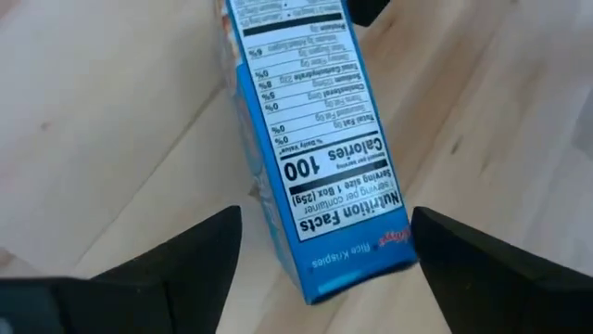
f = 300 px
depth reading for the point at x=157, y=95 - 0.15m
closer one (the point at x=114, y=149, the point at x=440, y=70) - the point at x=114, y=149
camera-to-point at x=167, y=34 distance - 0.15m
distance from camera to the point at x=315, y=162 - 0.09m
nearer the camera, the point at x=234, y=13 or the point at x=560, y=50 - the point at x=234, y=13
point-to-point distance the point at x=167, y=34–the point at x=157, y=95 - 0.03m
